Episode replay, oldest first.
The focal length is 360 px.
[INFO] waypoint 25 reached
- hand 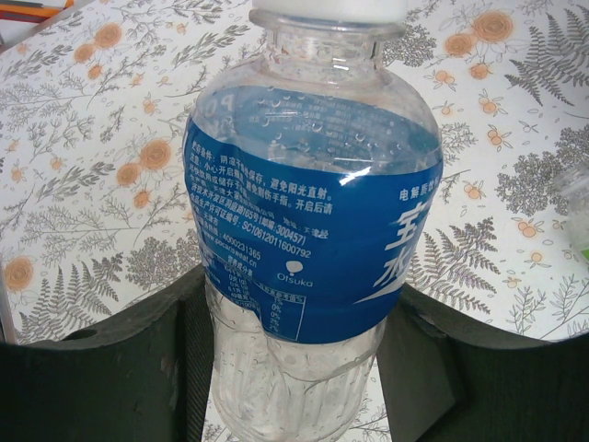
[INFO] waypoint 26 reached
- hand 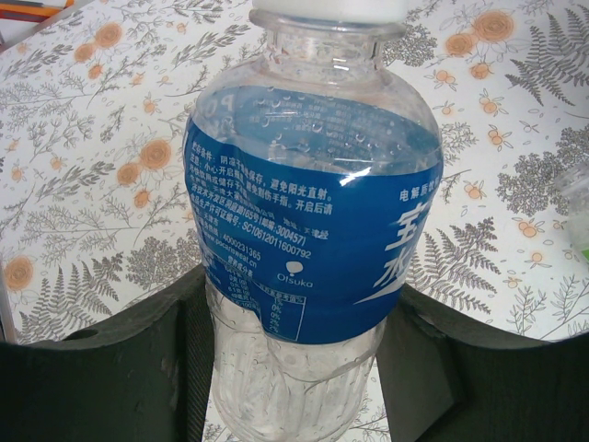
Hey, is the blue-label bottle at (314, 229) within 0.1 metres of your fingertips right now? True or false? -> true
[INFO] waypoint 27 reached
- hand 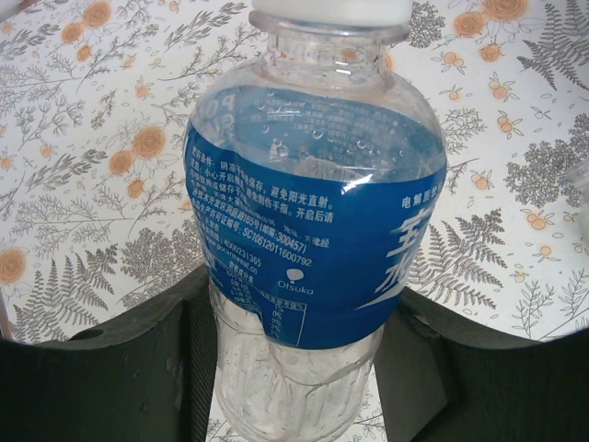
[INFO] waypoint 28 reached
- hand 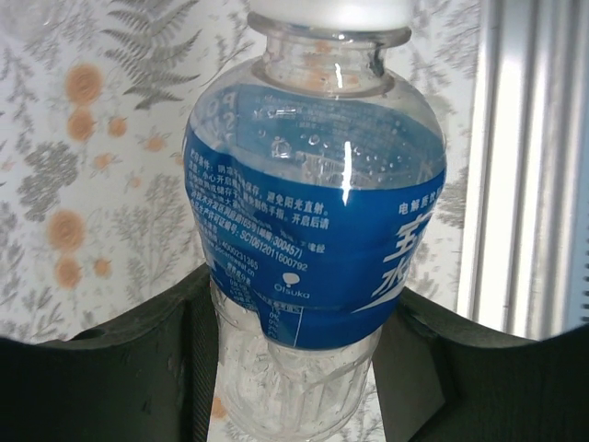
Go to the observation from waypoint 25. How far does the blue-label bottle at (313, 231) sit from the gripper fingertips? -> ~0.076 metres
